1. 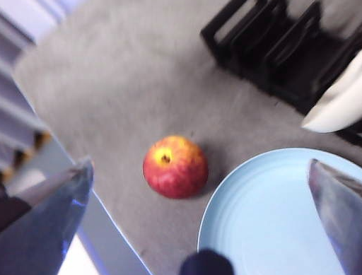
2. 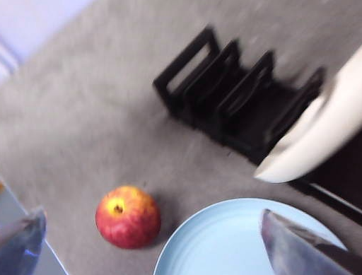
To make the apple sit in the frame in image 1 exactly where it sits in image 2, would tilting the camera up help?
Yes.

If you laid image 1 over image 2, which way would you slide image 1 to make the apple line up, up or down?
Down.

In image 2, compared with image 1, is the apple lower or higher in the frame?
Lower.

